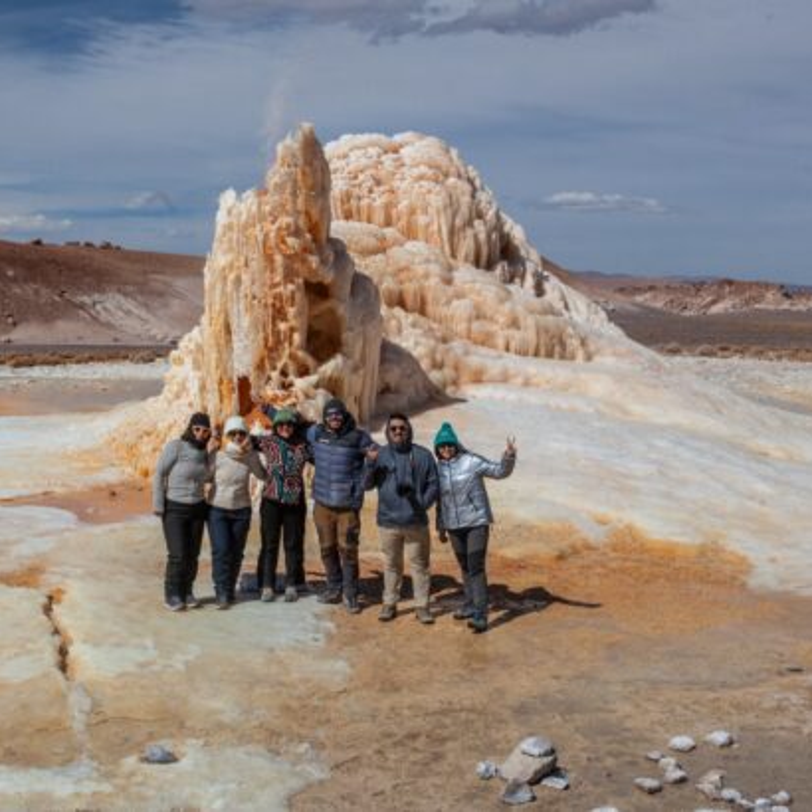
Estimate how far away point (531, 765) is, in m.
5.273
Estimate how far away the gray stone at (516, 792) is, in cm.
514.1
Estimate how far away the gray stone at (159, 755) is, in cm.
549.2
